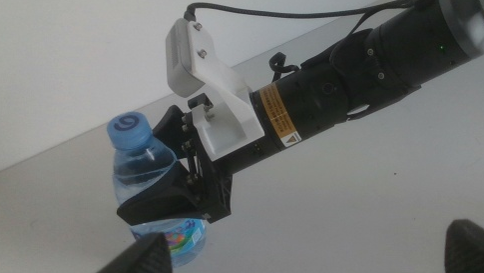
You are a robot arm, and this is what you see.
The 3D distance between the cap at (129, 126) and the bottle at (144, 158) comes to 28 millimetres.
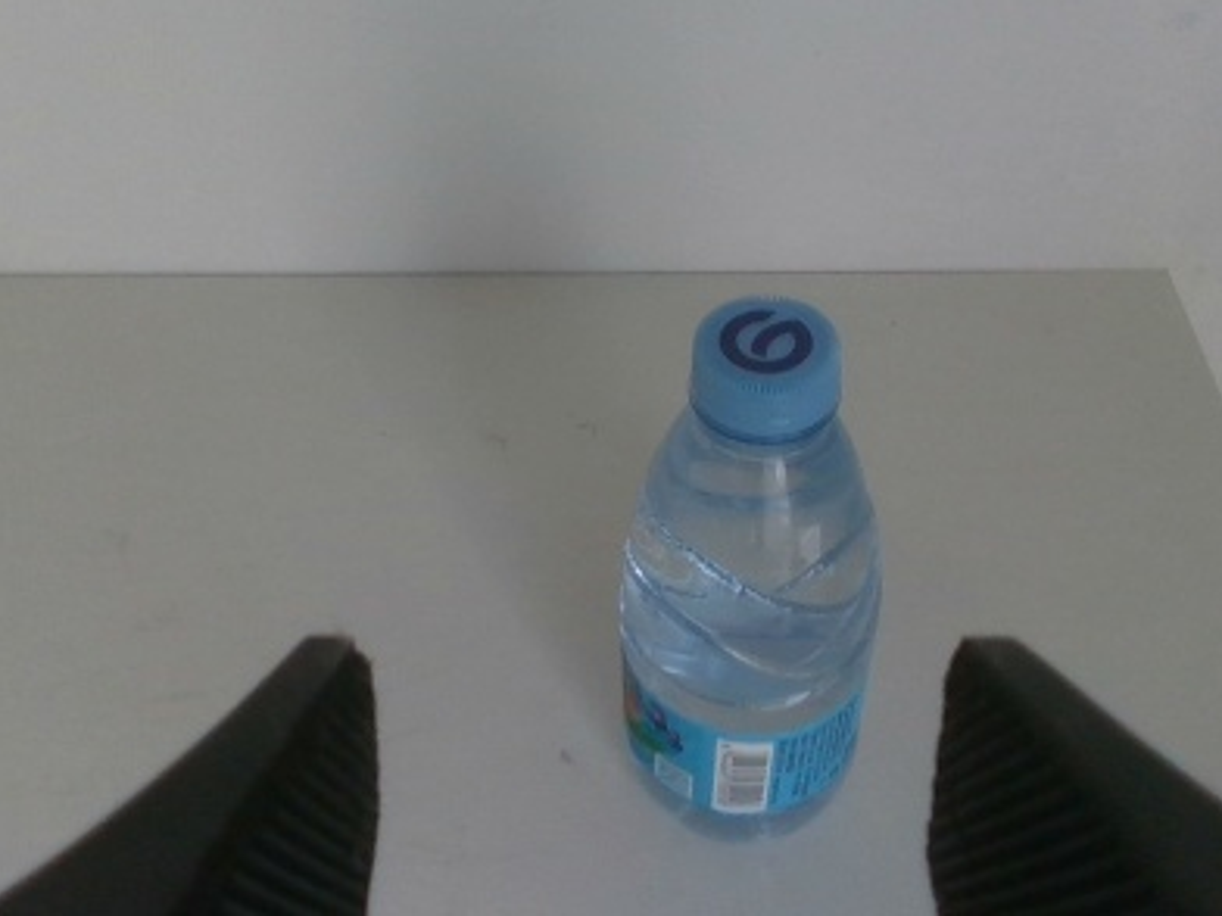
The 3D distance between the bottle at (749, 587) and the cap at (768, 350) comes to 61 millimetres.
